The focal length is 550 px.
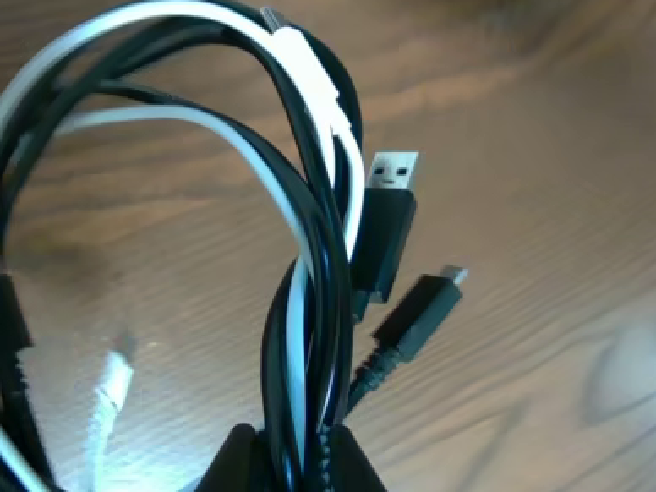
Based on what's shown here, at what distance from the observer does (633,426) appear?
1.232 ft

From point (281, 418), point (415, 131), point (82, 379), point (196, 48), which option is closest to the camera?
point (281, 418)

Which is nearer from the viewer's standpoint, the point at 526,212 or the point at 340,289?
the point at 340,289

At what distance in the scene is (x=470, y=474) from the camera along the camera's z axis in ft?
1.044

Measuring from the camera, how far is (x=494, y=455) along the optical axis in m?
0.327

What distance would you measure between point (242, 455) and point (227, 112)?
224 millimetres

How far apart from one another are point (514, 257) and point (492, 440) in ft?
0.363

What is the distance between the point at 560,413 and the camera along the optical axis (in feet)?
1.148

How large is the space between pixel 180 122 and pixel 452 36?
0.583 ft

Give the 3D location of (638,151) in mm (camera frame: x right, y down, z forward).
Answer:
(218, -66, 400)

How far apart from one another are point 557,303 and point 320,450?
308 millimetres

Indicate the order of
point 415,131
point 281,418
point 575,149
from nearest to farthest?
1. point 281,418
2. point 415,131
3. point 575,149

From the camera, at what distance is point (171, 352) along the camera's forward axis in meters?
0.254

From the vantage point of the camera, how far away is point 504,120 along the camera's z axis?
35.1cm

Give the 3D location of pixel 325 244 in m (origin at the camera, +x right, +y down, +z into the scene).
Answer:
(-0.001, 0.000, 0.101)

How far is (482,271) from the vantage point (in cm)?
33.4

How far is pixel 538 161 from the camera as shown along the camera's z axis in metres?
0.360

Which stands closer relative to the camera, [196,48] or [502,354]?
[196,48]

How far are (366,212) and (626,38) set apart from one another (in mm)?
375

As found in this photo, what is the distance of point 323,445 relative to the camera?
0.085 meters

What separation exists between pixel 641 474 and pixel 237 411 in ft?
0.944

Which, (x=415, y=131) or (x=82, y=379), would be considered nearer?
(x=82, y=379)

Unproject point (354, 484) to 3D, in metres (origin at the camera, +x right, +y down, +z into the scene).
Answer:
(0.003, 0.031, 0.071)
